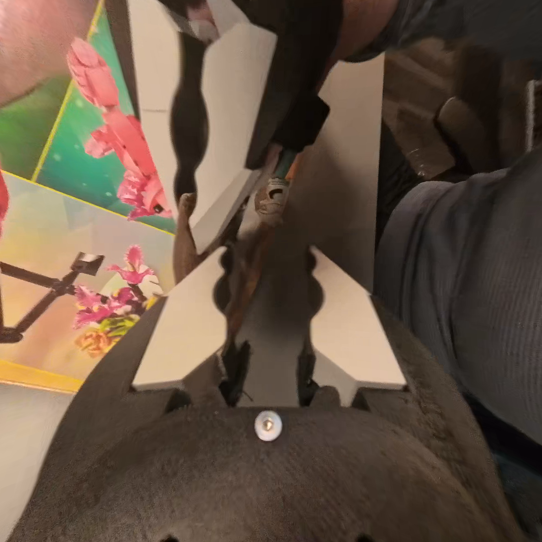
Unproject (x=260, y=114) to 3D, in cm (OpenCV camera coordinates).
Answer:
(-0.4, -5.5, 8.0)

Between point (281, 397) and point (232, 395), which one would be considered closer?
point (232, 395)

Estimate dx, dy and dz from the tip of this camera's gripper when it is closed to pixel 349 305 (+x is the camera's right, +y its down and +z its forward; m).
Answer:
(0.030, 0.029, -0.063)

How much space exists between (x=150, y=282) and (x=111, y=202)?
0.048 meters

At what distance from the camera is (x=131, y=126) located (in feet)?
0.421

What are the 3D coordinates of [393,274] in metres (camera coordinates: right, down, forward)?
(0.169, 0.005, 0.314)

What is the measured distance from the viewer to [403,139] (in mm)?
1182

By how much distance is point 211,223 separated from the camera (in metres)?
0.116

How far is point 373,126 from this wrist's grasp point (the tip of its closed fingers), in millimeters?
225

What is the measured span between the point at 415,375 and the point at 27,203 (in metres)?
0.177

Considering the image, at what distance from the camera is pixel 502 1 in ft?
0.407

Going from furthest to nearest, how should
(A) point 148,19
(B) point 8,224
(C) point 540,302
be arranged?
(C) point 540,302
(B) point 8,224
(A) point 148,19

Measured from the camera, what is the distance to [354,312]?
0.280 feet

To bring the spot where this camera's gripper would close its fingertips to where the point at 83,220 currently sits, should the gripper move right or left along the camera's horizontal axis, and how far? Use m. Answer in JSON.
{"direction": "left", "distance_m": 0.099}

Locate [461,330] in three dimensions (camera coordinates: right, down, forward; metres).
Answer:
(0.197, 0.062, 0.235)

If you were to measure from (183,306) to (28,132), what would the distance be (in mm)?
118

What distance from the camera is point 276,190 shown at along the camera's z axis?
0.155 metres

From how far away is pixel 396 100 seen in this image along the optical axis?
3.810 ft

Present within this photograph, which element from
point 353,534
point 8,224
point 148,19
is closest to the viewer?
point 353,534

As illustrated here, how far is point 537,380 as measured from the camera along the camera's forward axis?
0.183m

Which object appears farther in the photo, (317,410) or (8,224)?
(8,224)

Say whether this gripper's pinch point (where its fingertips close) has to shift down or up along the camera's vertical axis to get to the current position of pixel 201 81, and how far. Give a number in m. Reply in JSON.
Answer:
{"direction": "up", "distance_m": 0.055}

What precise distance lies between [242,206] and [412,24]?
0.122 meters

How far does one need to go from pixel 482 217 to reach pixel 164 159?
12.28 inches

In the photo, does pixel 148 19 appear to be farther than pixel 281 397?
No

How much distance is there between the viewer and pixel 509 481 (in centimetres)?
94.2

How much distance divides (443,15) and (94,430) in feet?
0.747
